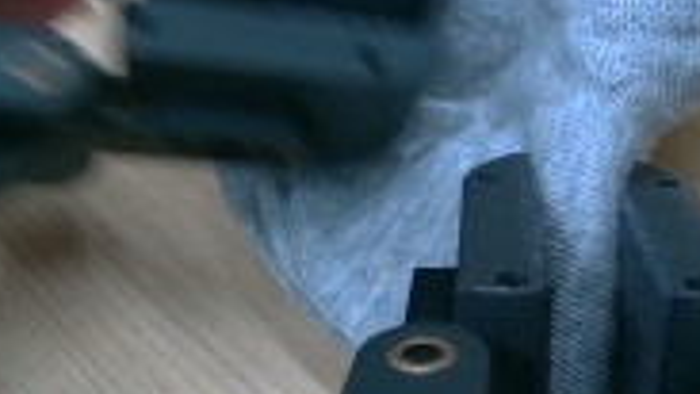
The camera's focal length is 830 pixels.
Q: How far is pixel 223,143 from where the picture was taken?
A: 9.6 cm or so.
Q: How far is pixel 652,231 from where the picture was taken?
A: 7.7 cm or so.
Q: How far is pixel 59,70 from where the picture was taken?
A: 9.8 cm or so.
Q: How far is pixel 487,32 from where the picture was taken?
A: 10.2 cm or so.
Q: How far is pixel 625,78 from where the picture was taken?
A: 8.5 cm or so.
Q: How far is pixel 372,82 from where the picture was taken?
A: 9.2 cm or so.
